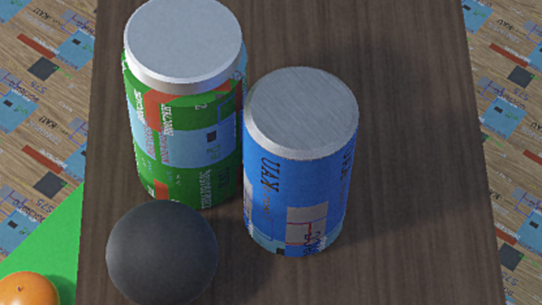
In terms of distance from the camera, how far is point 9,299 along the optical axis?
129.8 centimetres

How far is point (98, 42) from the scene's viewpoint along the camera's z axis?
0.82m

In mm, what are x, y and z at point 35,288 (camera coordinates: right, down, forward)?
(-266, 155, 1307)

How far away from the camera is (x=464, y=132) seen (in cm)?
78.3

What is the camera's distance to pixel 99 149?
2.522 ft

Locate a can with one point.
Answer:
[297, 159]

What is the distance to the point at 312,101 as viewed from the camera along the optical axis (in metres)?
0.64

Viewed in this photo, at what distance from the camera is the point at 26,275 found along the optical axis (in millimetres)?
1319

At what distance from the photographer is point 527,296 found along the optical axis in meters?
2.14

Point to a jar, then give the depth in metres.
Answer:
(186, 98), 0.642 metres

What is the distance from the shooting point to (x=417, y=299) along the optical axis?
0.71 metres

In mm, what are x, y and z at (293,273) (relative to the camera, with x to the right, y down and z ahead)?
(15, 77, 719)

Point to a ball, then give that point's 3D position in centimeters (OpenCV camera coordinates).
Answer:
(162, 254), at (-6.2, 5.9, 65.4)
